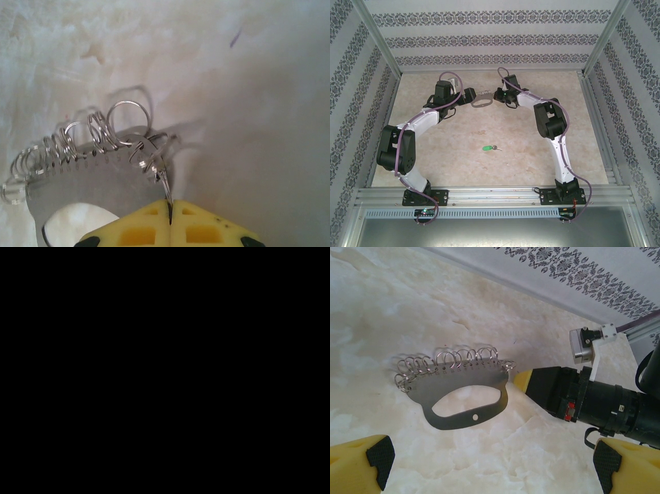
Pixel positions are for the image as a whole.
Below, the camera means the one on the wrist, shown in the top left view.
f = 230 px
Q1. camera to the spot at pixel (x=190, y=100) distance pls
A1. 10.2 centimetres.

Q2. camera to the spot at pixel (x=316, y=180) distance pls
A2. 7.0 centimetres.

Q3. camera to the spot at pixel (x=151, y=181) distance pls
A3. 10.9 centimetres.

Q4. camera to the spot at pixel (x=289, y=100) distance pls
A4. 7.7 centimetres.

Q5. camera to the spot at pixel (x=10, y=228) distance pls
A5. 21.0 centimetres.

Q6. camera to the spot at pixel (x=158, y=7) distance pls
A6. 12.0 centimetres.

